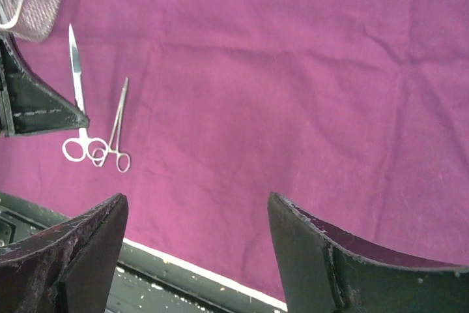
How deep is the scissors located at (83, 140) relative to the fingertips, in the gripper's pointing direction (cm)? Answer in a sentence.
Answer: The axial distance from the jaws to the scissors located at (83, 140) is 18.1cm.
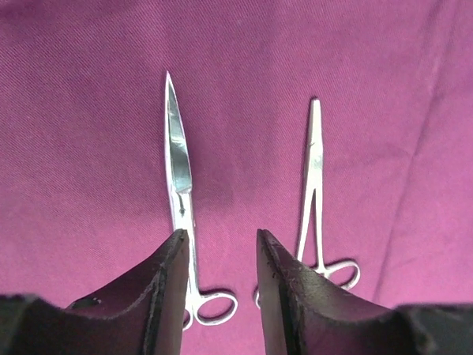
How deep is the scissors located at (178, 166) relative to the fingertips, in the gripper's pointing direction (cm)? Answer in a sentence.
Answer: The axial distance from the jaws to the scissors located at (178, 166) is 1.9cm.
